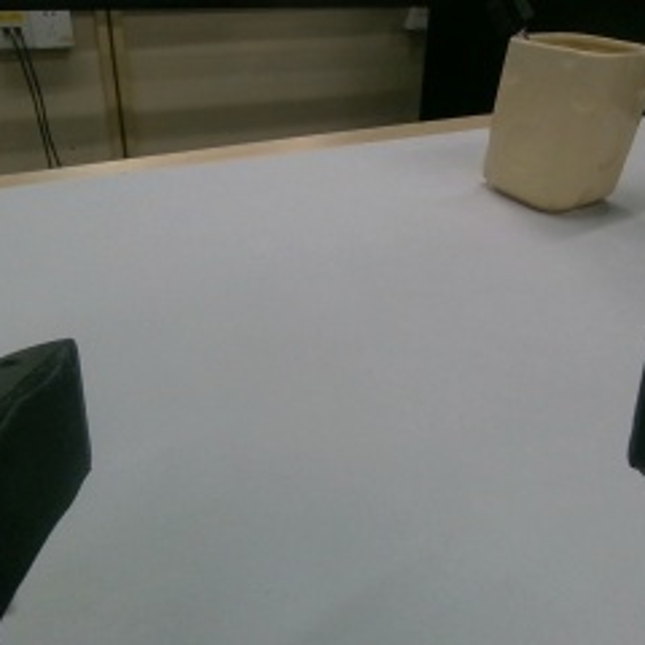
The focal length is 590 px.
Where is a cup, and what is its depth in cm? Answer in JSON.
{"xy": [576, 81], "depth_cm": 37.1}
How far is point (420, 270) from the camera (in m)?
0.35
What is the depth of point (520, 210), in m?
0.43
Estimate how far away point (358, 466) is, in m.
0.22
